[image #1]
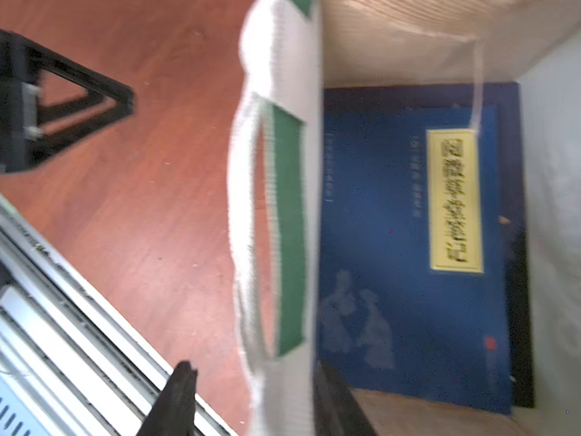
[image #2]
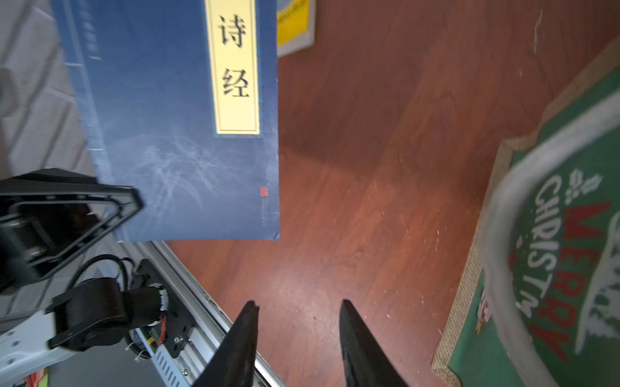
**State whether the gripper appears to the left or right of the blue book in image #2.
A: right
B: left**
A: right

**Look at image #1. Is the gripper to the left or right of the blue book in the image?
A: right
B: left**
B: left

